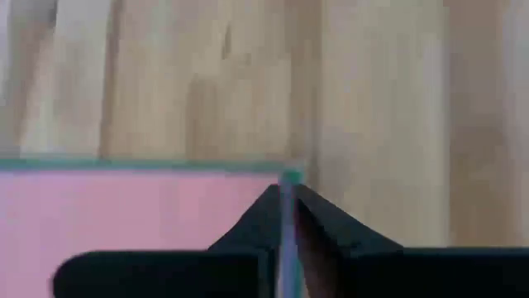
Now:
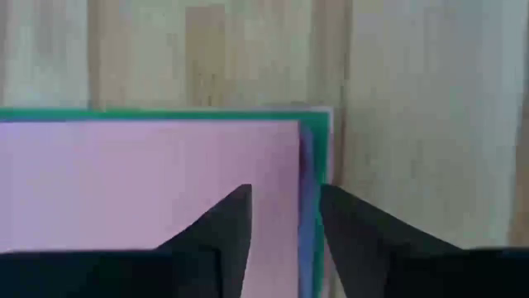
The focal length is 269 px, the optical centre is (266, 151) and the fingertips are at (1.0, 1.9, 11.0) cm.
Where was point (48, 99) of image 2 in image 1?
[64, 150]
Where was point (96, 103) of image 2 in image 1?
[106, 154]
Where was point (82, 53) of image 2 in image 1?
[97, 111]
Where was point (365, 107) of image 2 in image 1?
[332, 156]
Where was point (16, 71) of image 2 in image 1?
[37, 126]
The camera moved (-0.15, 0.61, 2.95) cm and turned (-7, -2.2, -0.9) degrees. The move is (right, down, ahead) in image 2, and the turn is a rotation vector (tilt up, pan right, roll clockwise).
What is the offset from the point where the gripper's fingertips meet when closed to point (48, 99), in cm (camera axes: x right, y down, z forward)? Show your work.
Same point in image 1: (64, 150)
Lens distortion: small
With the camera's turn undone = (64, 150) rotated by (7, 2.2, 0.9) degrees = (78, 114)
Parallax in x = 78 - 48 = 30 px
Pixels from centre = 78 - 266 = -188 px
Depth = (focal length × move right - pixels from centre × move ahead) / parallax = (269 × (-0.15) - (-188) × 2.95) / 30 = (-40.35 - (-554.6)) / 30 = 514.25 / 30 = 17.1 cm
Right of the camera ≈ -14.1 cm
Down from the camera ≈ -3.4 cm
From the fingertips = (right, down, depth) - fingertips = (-14.1, -3.4, 17.1) - (1.0, 1.9, 11.0) = (-15.1, -5.3, 6.1) cm
Between the fingers? no
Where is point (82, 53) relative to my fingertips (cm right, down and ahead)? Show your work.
Same point in image 1: (97, 111)
Lens distortion: small
With the camera's turn undone = (97, 111) rotated by (7, 2.2, 0.9) degrees = (108, 75)
Parallax in x = 108 - 82 = 26 px
Pixels from centre = 108 - 266 = -158 px
Depth = (focal length × move right - pixels from centre × move ahead) / parallax = (269 × (-0.15) - (-158) × 2.95) / 26 = (-40.35 - (-466.1)) / 26 = 425.75 / 26 = 16.4 cm
Right of the camera ≈ -11.4 cm
Down from the camera ≈ -6.1 cm
From the fingertips = (right, down, depth) - fingertips = (-11.4, -6.1, 16.4) - (1.0, 1.9, 11.0) = (-12.4, -8.0, 5.4) cm
Between the fingers? no
